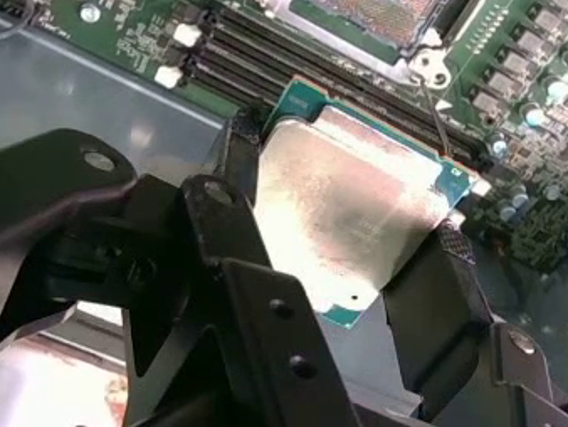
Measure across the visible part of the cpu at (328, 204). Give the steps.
Real size ≈ 4.1 cm
Endpoints: (257, 163), (413, 253)
Size in pixels = √((413 − 257)² + (253 − 163)²) = 180 px
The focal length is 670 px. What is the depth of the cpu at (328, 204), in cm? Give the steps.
Depth = focal length × real size ÷ size in pixels = 670 × 4.1 ÷ 180 = 15.3 cm
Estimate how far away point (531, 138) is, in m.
0.309
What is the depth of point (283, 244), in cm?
14.8
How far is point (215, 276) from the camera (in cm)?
9.3
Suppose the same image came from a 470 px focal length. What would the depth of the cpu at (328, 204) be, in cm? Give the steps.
Depth = focal length × real size ÷ size in pixels = 470 × 4.1 ÷ 180 = 10.7 cm
